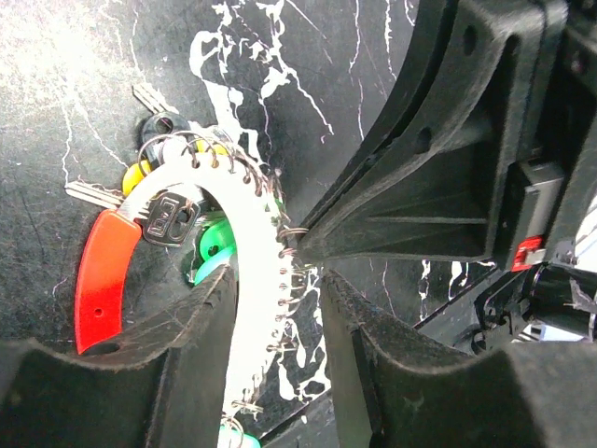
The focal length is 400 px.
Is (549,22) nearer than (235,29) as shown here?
Yes

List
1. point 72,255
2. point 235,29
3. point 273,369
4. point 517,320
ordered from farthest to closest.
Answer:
point 517,320 → point 273,369 → point 235,29 → point 72,255

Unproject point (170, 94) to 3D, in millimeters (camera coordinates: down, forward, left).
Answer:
(-55, 170, 55)

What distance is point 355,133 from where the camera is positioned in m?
0.24

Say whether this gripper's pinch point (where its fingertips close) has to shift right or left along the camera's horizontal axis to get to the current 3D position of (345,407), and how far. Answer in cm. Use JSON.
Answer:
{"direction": "right", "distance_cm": 1.9}

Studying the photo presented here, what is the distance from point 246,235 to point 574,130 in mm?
123

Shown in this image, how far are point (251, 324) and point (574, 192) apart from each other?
13.9 cm

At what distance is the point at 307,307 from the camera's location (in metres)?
0.24

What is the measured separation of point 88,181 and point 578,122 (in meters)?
0.17

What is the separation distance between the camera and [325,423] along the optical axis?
0.869 feet

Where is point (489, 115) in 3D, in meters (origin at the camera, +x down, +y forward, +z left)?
(-0.033, 0.126, -0.059)

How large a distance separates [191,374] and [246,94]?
0.15m

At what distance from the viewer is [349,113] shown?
23.6 centimetres

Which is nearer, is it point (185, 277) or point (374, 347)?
point (374, 347)

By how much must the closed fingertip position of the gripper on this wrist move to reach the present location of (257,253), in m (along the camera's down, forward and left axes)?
(-0.006, 0.034, 0.010)

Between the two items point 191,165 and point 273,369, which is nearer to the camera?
point 191,165

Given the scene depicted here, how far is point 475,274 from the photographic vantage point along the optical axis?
1.163 ft

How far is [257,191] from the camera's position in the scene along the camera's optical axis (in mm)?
176

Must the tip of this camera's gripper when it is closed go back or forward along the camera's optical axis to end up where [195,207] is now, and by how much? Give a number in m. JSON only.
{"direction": "forward", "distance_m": 0.027}

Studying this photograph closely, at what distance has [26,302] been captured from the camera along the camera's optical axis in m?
0.15

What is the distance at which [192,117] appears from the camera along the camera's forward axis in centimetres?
17.8

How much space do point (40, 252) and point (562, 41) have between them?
0.18m

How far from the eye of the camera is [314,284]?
0.781 feet

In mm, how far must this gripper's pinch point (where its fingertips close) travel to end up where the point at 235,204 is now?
41

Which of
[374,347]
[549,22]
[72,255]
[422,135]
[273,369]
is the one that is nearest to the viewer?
[374,347]

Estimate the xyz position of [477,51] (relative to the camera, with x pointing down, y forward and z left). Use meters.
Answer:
(-0.045, 0.108, -0.047)

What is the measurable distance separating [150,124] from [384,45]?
0.15 m
